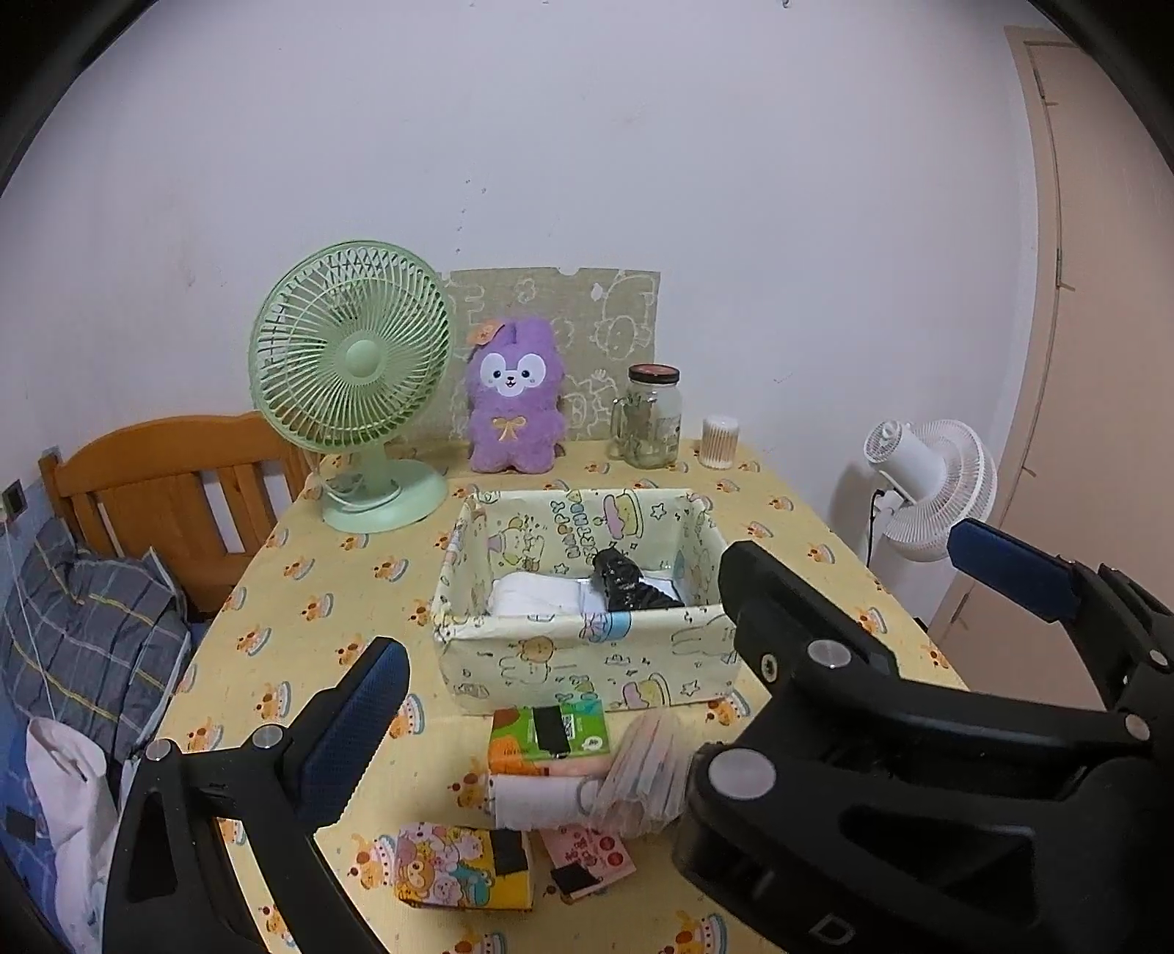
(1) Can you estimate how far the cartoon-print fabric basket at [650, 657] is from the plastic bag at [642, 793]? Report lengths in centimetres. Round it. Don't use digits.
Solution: Nine centimetres
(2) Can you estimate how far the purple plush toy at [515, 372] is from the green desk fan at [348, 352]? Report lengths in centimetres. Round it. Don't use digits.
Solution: Twenty-seven centimetres
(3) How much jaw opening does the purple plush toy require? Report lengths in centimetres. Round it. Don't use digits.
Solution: Twelve centimetres
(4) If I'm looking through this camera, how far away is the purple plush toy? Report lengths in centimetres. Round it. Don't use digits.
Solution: Fifty-eight centimetres
